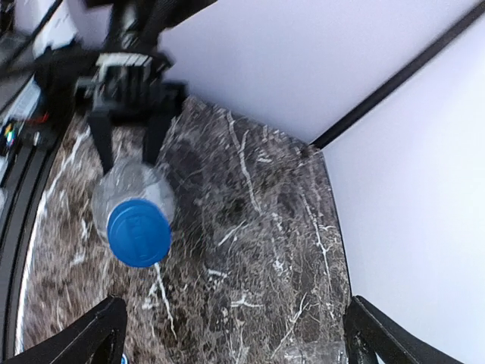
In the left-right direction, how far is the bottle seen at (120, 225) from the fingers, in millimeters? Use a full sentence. The lateral move that lines the hand up with the bottle seen at (120, 225) is 52 millimeters left.
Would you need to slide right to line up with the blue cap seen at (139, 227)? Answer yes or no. no
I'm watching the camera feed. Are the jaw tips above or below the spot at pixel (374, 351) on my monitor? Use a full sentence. The jaw tips appear above the spot at pixel (374, 351) in the photo.
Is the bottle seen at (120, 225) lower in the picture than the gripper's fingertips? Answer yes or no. No.
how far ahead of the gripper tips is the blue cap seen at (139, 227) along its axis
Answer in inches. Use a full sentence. The gripper's remaining advance to be level with the blue cap seen at (139, 227) is 1.1 inches.
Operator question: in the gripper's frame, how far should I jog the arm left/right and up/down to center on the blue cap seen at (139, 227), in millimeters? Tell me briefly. Move the gripper 44 millimeters left and 21 millimeters up.
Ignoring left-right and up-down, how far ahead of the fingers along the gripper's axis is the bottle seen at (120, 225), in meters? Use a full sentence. In the gripper's forward direction, the gap from the tips to the bottle seen at (120, 225) measures 0.026 meters.
